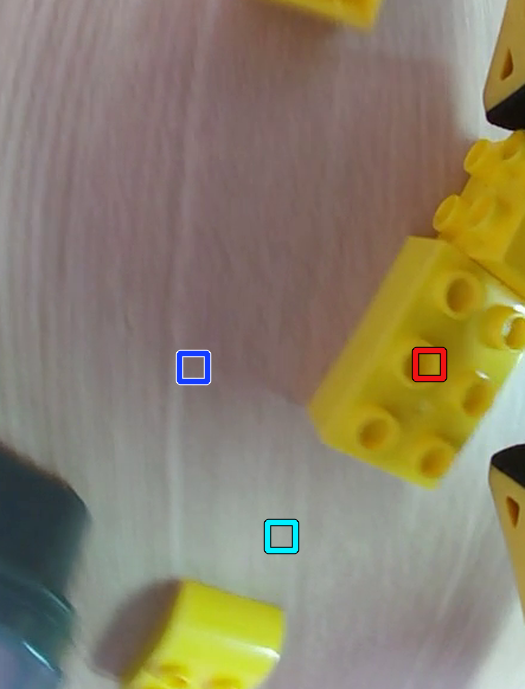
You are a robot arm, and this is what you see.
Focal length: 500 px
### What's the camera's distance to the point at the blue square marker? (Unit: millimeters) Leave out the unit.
114

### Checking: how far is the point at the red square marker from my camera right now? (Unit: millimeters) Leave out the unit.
97

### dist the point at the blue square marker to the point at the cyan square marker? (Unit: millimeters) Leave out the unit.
53

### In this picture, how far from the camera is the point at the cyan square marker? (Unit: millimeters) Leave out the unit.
128

